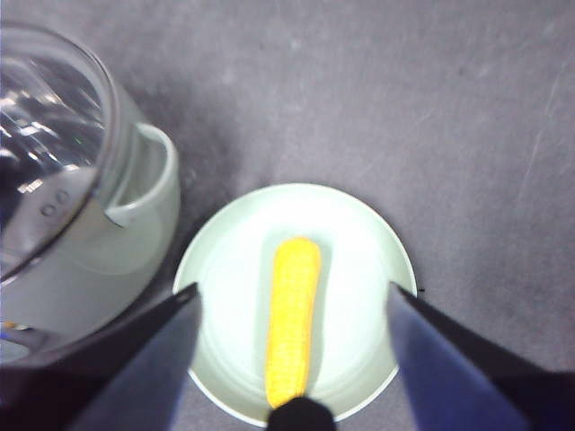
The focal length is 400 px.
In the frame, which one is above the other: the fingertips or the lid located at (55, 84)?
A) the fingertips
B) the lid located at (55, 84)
B)
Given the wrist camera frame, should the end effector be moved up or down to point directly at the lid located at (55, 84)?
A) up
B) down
A)
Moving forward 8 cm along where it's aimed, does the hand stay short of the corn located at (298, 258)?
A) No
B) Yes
B)
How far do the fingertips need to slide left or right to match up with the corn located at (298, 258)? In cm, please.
Right 0.4 cm.
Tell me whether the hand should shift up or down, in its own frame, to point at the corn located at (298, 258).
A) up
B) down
B)
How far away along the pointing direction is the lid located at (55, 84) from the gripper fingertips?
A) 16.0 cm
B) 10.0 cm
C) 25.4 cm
C)
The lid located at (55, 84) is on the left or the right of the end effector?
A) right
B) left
B)
